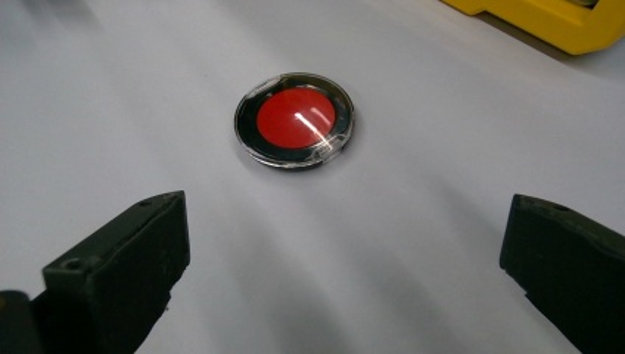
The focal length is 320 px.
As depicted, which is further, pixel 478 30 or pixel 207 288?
pixel 478 30

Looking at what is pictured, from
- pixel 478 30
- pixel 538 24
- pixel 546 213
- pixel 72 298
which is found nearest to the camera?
pixel 72 298

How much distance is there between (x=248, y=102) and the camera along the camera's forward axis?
0.173 metres

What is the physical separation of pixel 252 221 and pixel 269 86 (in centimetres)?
7.8

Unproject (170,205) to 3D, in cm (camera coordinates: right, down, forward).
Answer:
(-3.4, 0.7, 7.8)

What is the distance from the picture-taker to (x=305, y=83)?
0.178 meters

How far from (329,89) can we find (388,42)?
63 mm

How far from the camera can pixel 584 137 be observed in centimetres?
15.9

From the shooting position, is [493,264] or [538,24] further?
[538,24]

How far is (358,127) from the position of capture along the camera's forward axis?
17.0cm

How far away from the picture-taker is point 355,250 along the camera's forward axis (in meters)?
0.136

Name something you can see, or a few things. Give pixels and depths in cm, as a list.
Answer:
- disc [295,118]: 16.7 cm
- yellow case [546,22]: 17.9 cm

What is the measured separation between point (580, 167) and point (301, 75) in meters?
0.146

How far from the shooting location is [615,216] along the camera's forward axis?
137 mm

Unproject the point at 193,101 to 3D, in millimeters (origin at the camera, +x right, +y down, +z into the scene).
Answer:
(-69, -44, 188)

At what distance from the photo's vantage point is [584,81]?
7.03 inches

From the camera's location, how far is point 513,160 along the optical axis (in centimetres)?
15.5

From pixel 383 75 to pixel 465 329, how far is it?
0.137 metres
